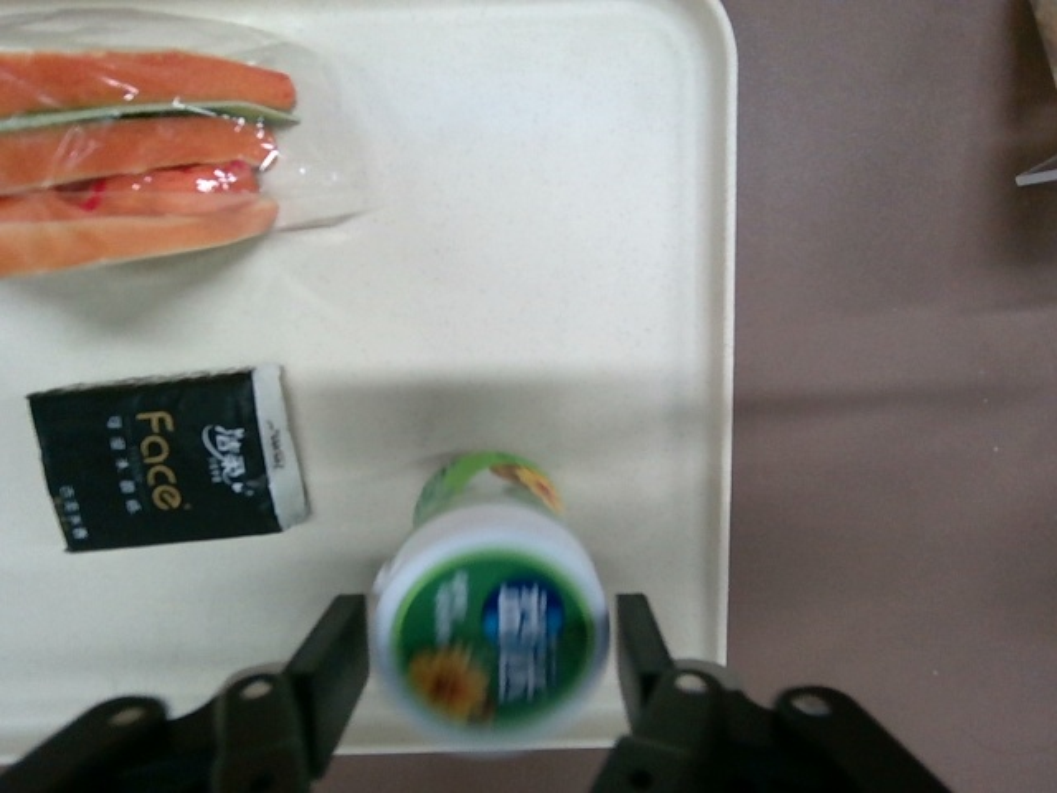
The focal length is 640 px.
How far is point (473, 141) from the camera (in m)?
0.21
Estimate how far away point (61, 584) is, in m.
0.24
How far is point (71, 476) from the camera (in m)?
0.20
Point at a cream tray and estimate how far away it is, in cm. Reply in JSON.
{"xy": [545, 199], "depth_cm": 21.1}
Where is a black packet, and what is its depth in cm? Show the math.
Pixel: (167, 455)
Edges: (159, 381), (177, 542)
Size in the image = √((177 - 159)² + (542 - 381)²) = 162 px
Real size ≈ 5.2 cm
Depth = focal length × real size / size in the image = 640 × 5.2 / 162 = 20.5 cm
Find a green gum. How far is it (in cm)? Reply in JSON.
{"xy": [491, 635], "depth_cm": 13.8}
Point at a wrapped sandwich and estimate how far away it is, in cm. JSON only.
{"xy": [151, 157], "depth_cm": 16.2}
